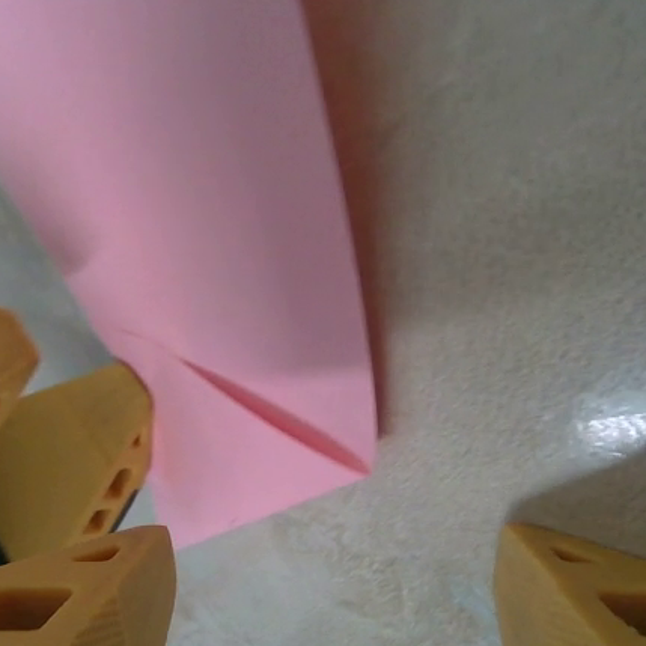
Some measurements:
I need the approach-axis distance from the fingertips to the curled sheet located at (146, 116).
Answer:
Approximately 0.036 meters
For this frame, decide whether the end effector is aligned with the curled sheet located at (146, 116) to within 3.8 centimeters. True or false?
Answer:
False
